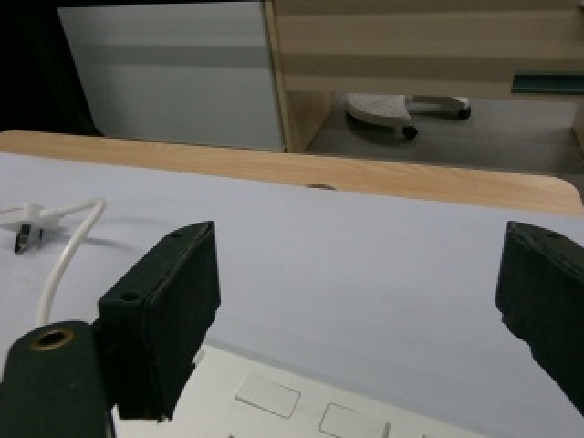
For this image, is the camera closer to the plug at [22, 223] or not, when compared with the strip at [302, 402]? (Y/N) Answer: N
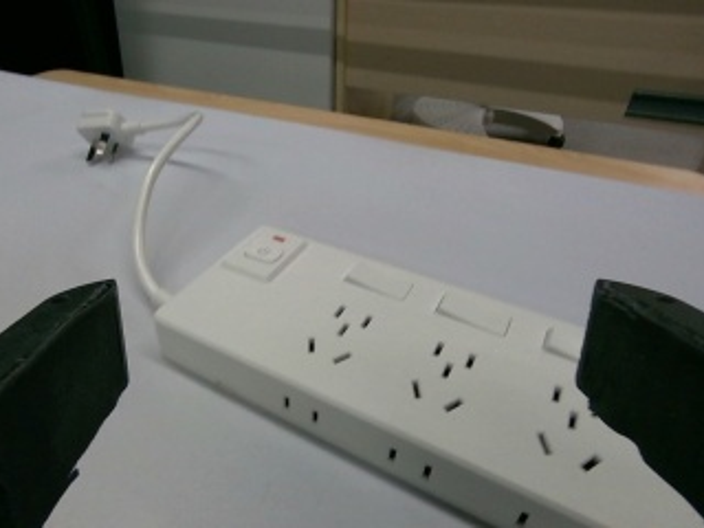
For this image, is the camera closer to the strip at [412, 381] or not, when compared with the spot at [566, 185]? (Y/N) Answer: Y
